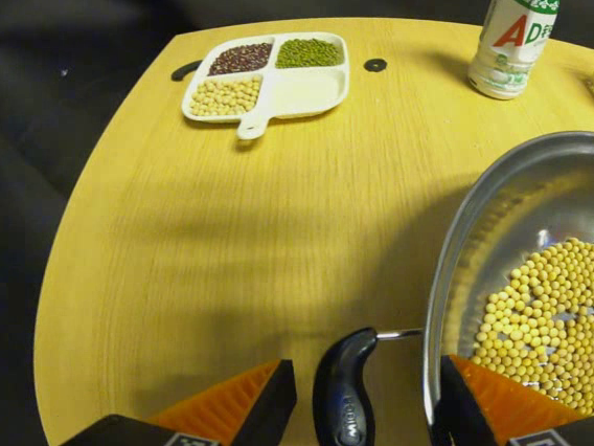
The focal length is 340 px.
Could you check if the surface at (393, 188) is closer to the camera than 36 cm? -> yes
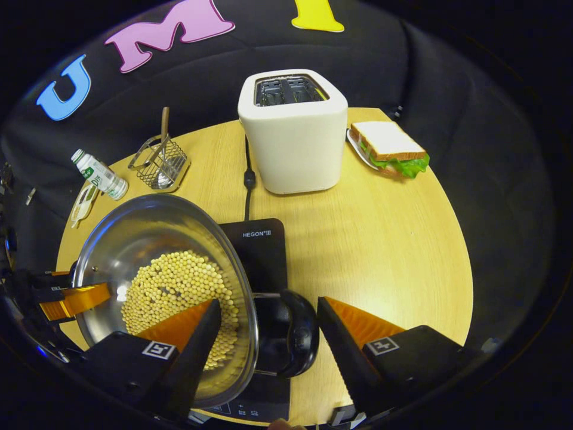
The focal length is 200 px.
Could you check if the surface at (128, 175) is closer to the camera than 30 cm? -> no
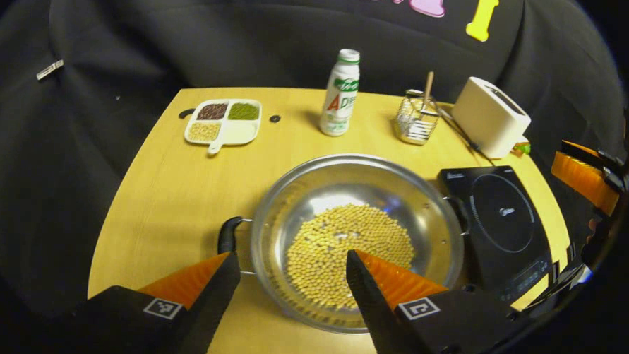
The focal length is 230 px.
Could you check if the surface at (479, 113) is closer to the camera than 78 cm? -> yes
